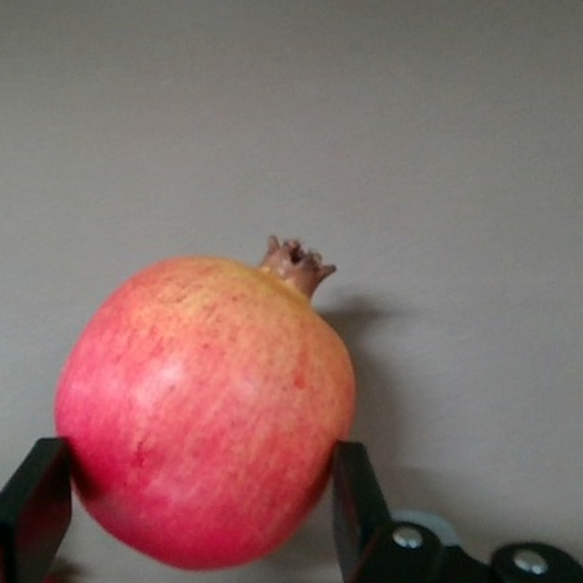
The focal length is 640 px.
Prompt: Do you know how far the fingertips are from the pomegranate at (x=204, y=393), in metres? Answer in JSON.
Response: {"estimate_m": 0.041}

